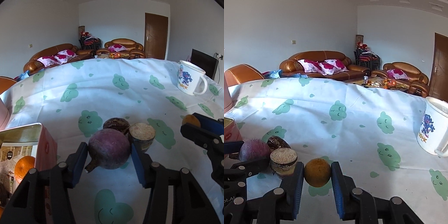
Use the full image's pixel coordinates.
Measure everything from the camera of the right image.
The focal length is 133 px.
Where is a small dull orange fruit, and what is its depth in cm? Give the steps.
Location: (317, 172)
Edge pixels: (317, 157), (317, 187)
Size in the image = 187 − 157 = 30 px
True size ≈ 2.6 cm
Depth = focal length × true size / size in the image = 133 × 2.6 / 30 = 11.5 cm
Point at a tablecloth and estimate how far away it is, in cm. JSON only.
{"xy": [358, 134], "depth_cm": 25.5}
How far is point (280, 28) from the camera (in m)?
2.06
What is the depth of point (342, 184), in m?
0.09
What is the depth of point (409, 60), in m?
2.71
